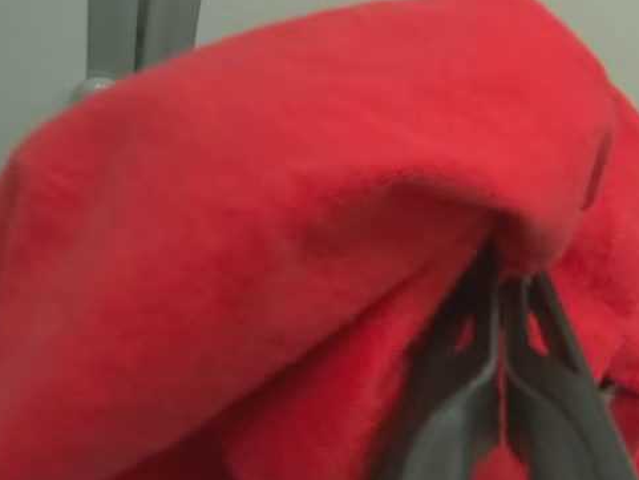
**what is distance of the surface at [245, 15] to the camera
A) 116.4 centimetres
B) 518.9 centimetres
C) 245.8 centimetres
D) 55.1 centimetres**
D)

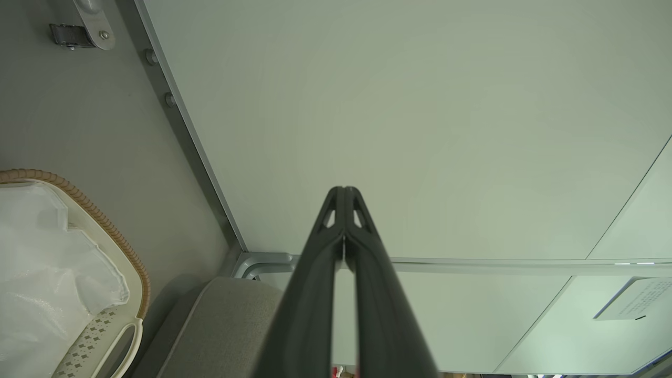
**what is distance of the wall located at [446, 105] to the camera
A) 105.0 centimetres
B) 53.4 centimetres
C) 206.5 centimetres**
B)

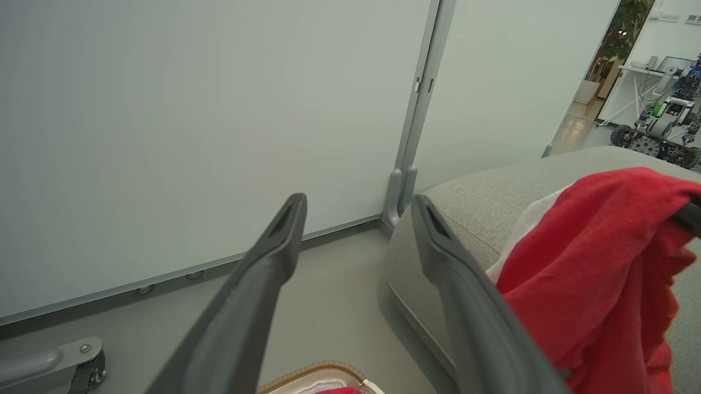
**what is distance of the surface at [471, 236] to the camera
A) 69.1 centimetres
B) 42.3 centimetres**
B)

